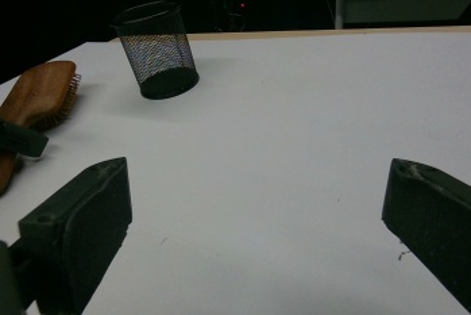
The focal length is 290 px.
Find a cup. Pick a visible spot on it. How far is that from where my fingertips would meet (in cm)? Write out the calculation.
Where the fingertips would meet: at (253, 169), depth: about 11.2 cm
Cup: at (147, 26), depth: about 32.4 cm
Ahead = object depth - fingertip depth = 32.4 - 11.2 = 21.2 cm
Right of the fingertips: about -10.0 cm
Down from the fingertips: about -14.6 cm
Distance = sqrt(ahead^2 + right^2 + down^2) = sqrt(21.2^2 + (-10.0)^2 + (-14.6)^2) = 27.6 cm
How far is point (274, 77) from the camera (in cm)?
36.5
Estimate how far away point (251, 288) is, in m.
0.166
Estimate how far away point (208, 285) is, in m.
0.173
